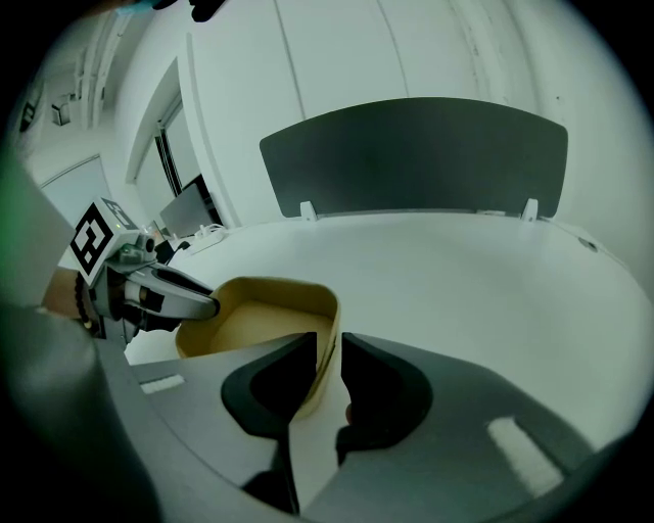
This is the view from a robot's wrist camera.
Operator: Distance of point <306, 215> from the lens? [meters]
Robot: It's about 0.429 meters away.
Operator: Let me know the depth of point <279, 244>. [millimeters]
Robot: 354 millimeters, roughly.
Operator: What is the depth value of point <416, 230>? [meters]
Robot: I'd say 0.278 meters.
